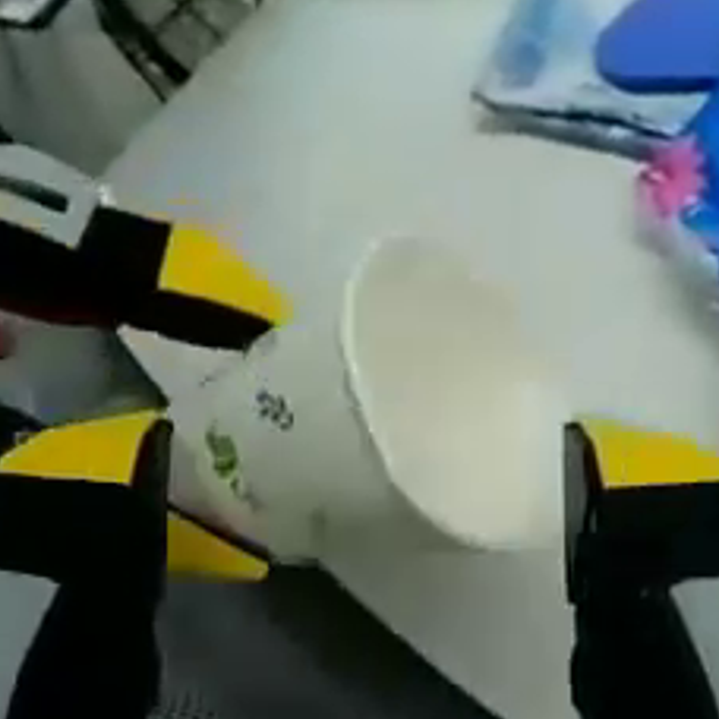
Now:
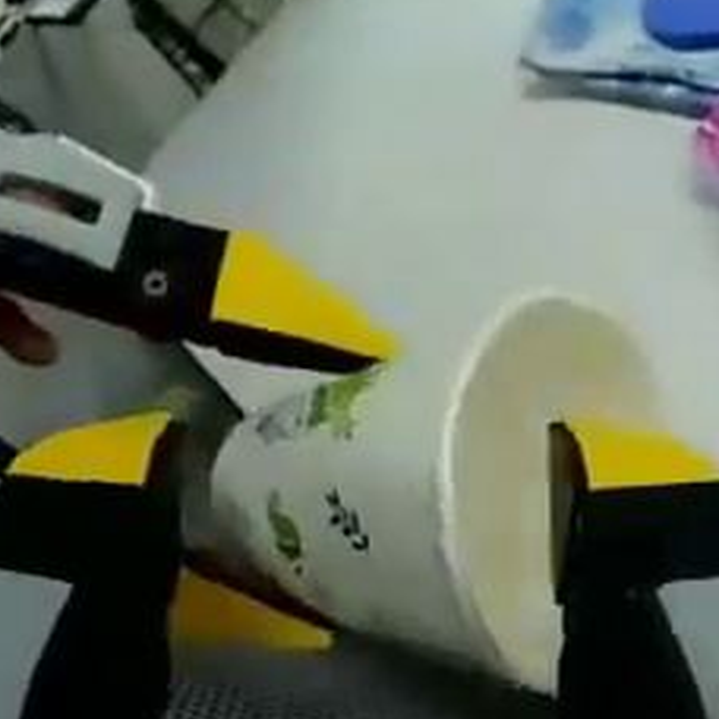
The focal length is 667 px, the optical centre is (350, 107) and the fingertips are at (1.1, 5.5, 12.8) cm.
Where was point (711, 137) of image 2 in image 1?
[654, 182]
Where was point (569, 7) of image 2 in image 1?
[524, 41]
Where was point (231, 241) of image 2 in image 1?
[174, 233]
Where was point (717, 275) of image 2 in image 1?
[651, 319]
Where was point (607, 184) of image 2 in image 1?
[550, 221]
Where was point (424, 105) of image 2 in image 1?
[379, 129]
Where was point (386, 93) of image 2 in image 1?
[343, 114]
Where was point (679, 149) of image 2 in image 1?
[622, 192]
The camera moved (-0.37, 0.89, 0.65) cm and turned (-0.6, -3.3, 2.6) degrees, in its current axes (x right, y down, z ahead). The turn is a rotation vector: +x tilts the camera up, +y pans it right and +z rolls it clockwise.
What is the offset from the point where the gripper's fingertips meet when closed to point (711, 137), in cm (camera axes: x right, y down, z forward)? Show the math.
Match in image 1: (654, 182)
Lens distortion: large, but it has little effect on this depth
With the camera's turn undone = (654, 182) rotated by (0.6, 3.3, -2.6) degrees = (704, 162)
Disparity in y = 162 - 137 = 25 px
Pixels from centre = 162 - 107 = 55 px
Depth = (focal length * move down - pixels from centre * move ahead) / disparity = (667 * 0.89 - 55 * 0.65) / 25 = (593.63 - 35.75) / 25 = 557.88 / 25 = 22.3 cm
Right of the camera ~ 13.4 cm
Down from the camera ~ 1.1 cm
From the fingertips = (right, down, depth) - fingertips = (13.4, 1.1, 22.3) - (1.1, 5.5, 12.8) = (12.3, -4.4, 9.5) cm
Between the fingers? no
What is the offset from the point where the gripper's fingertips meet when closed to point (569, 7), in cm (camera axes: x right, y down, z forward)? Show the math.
Match in image 1: (524, 41)
Lens distortion: too large to triangulate
Estimated depth ~ 30.1 cm
Right of the camera ~ 10.3 cm
Down from the camera ~ -4.7 cm
From the fingertips = (right, down, depth) - fingertips = (10.3, -4.7, 30.1) - (1.1, 5.5, 12.8) = (9.2, -10.2, 17.3) cm
Between the fingers? no
